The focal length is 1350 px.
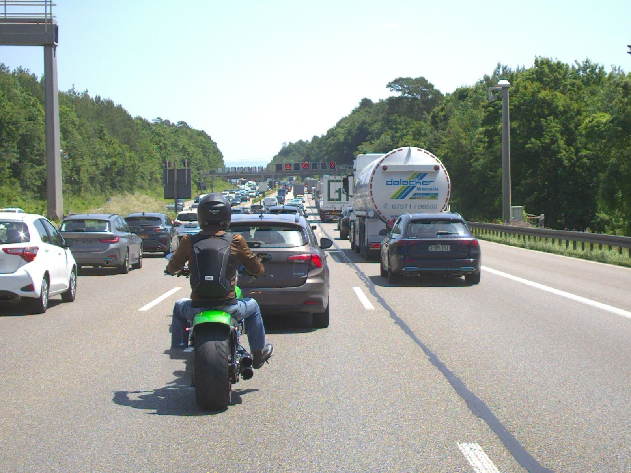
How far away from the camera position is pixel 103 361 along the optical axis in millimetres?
13812

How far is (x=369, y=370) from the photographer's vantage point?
43.2 feet

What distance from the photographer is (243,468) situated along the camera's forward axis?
26.7 feet

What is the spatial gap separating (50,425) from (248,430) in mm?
1455

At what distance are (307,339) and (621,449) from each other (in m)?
7.69

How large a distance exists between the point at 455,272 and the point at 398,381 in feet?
47.9

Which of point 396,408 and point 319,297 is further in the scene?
point 319,297

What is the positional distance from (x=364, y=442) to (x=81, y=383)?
13.1 ft

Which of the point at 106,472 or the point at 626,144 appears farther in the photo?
the point at 626,144

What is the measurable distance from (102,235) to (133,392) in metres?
20.3

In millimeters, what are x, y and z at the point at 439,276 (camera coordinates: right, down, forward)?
(2507, 815, 27403)

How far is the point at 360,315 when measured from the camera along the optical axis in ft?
65.0

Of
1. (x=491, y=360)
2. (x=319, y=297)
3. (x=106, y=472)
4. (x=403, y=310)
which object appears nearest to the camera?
(x=106, y=472)

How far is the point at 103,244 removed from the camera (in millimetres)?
31390

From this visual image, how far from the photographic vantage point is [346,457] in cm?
856

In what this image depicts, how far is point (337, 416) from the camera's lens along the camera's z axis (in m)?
10.2

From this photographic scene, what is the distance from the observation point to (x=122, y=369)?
13060mm

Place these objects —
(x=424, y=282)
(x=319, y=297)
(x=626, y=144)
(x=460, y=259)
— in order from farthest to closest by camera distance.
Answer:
(x=626, y=144) > (x=424, y=282) > (x=460, y=259) > (x=319, y=297)

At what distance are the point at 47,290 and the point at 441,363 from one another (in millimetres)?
7728

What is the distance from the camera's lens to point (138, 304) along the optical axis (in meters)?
22.0

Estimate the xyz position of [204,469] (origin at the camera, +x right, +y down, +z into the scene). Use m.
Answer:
(-0.66, 1.38, 8.07)

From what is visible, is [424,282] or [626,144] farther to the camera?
[626,144]

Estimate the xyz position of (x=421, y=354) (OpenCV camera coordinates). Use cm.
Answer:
(114, 126, 1452)
